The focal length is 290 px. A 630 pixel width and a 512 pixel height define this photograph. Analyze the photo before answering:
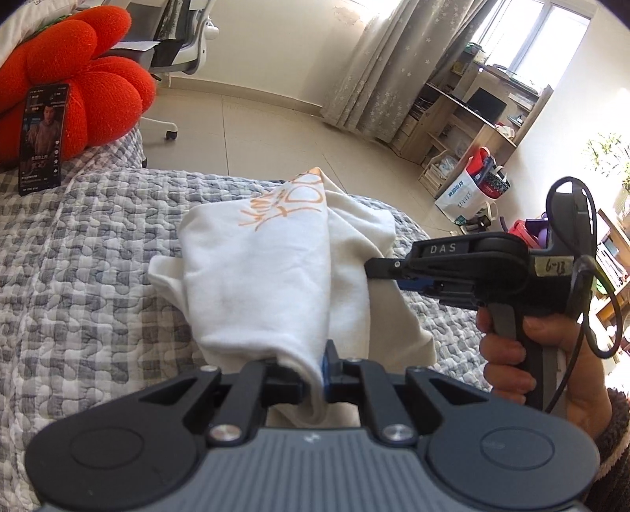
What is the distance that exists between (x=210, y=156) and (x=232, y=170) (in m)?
0.141

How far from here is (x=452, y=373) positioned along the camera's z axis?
0.344 m

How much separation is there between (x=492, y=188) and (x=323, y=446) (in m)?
2.031

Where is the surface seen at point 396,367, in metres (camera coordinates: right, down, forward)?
(0.068, 0.072, 0.220)

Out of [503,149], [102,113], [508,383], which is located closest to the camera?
[508,383]

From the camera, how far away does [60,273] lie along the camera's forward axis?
224 millimetres

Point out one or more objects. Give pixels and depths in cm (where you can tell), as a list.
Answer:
- grey checked quilt [79, 276]: 23.3 cm
- red flower cushion [79, 91]
- phone [41, 138]

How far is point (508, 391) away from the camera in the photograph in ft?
0.497

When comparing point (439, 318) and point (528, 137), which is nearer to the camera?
point (439, 318)

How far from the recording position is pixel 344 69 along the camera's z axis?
182.5 centimetres

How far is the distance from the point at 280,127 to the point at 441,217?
1.214 metres

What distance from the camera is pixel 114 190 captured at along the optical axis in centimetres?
31.5

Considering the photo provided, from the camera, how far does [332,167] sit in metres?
1.602

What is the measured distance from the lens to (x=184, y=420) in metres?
0.062

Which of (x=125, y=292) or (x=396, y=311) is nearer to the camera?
(x=396, y=311)

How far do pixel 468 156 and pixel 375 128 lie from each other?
82.2 centimetres

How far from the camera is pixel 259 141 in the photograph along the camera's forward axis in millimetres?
1481

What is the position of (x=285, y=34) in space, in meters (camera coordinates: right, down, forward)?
(-0.184, -1.751, 1.584)
